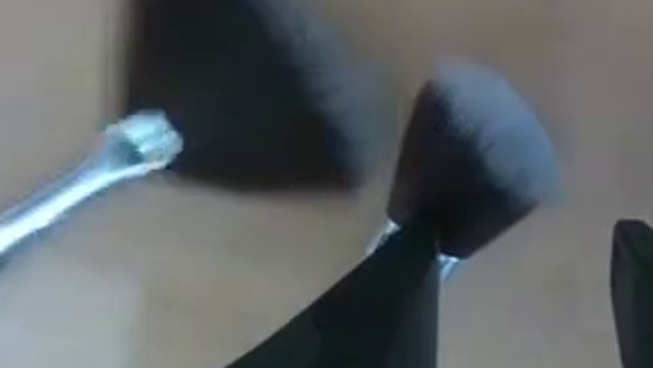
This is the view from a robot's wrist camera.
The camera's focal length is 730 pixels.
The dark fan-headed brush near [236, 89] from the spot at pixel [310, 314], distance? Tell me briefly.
~5.2 centimetres
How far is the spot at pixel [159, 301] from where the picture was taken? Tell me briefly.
Estimated at 13.8 centimetres.
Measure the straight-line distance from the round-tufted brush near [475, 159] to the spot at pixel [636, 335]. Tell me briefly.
~3.4 centimetres
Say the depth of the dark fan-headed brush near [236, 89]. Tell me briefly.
Approximately 11.5 centimetres.
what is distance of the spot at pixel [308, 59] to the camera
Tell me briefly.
Roughly 10.9 centimetres from the viewpoint.
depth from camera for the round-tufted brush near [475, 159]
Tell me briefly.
The depth is 10.9 centimetres.
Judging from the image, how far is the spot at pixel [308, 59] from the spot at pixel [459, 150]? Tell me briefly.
roughly 2.6 centimetres
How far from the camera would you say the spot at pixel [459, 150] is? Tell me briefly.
Around 10.9 centimetres.
